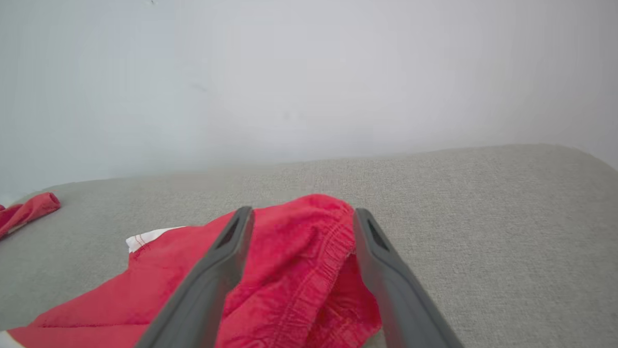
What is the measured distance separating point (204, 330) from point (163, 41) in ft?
1.769

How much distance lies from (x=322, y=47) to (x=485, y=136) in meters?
0.364

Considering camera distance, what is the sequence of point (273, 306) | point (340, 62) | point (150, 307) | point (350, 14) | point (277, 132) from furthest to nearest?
point (277, 132)
point (340, 62)
point (350, 14)
point (150, 307)
point (273, 306)

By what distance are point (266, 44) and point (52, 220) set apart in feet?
1.452

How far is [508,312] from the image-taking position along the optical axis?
0.182m

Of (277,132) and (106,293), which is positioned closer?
(106,293)

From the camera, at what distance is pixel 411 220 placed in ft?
0.847

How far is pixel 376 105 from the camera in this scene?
48.9cm

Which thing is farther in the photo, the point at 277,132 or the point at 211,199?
the point at 277,132

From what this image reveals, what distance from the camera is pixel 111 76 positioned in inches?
20.12

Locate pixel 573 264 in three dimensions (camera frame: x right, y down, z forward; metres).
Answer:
(0.220, 0.075, 0.202)

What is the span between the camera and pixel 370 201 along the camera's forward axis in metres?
0.288

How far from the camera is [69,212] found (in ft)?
1.246

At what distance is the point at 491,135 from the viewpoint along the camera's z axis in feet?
1.647

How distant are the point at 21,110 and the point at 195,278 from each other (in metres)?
0.888

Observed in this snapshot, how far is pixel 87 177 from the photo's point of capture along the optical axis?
2.391ft

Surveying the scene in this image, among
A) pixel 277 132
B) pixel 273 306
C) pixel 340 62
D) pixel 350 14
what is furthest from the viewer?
pixel 277 132

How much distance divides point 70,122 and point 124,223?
0.486m

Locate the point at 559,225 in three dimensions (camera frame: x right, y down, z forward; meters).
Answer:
(0.237, 0.048, 0.233)

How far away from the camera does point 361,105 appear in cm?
49.2

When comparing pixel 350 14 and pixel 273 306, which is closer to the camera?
pixel 273 306

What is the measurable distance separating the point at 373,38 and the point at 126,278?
454 mm

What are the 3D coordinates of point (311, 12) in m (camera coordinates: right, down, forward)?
(0.003, -0.254, 0.400)
